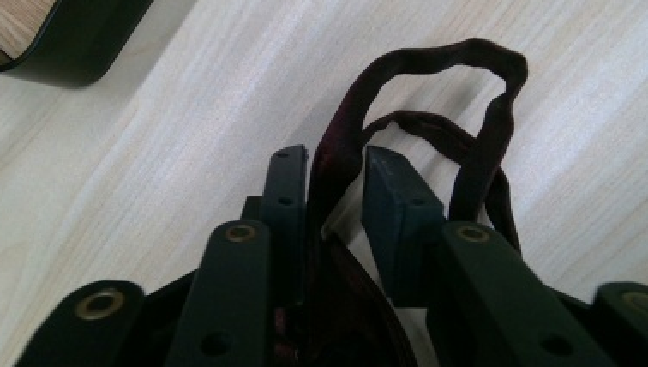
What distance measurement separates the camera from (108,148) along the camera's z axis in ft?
0.436

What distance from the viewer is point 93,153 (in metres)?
0.134

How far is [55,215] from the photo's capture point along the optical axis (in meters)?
0.137

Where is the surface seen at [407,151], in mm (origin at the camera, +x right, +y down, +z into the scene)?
(24, -9, 108)

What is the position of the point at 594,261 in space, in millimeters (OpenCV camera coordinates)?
(82, 24, 115)

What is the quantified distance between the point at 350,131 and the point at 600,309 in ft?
0.214

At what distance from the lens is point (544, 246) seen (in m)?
0.117

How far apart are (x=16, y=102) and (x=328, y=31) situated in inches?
4.81

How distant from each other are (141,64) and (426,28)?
98 mm

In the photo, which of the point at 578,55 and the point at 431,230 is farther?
the point at 578,55

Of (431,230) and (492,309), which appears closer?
(492,309)

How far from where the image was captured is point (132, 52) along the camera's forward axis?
13.0cm

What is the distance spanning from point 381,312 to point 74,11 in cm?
12.2

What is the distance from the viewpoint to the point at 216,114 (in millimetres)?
127

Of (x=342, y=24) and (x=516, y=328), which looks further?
(x=342, y=24)

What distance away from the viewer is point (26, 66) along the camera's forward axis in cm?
10.5

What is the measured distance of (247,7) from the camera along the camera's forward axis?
0.124 m
